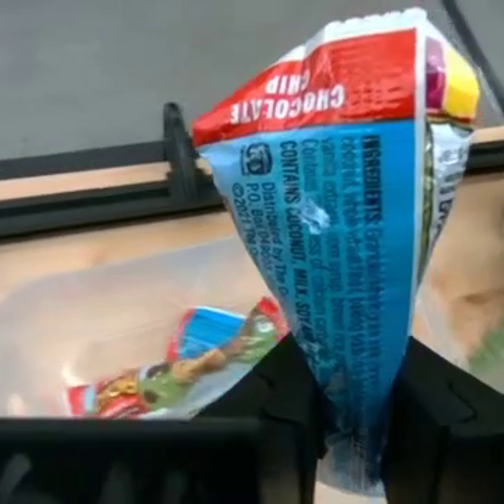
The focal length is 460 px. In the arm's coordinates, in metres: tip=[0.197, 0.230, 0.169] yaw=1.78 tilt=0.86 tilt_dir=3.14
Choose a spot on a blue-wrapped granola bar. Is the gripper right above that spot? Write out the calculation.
Blue-wrapped granola bar: at (346, 210)
Spot straight below the gripper: (346, 335)
Error right in the image ≈ -0.018 m
Error up in the image ≈ -0.001 m
Image right, in the arm's axes = (cos(yaw), sin(yaw)) = (cos(1.78), sin(1.78)) = (-0.208, 0.978)
Image up, in the arm's axes = (-sin(yaw), cos(yaw)) = (-0.978, -0.208)
Move = error right · image right + error up · image up = -0.018 · (-0.208, 0.978) + (-0.001) · (-0.978, -0.208) = (0.005, -0.017) m
New position = tip + move = (0.197, 0.230) + (0.005, -0.017) = (0.202, 0.213) m
Length of the move = √(0.005² + (-0.017)²) = 0.018 m
Lined up (within 0.02 m)? 0.018 < 0.02, so yes
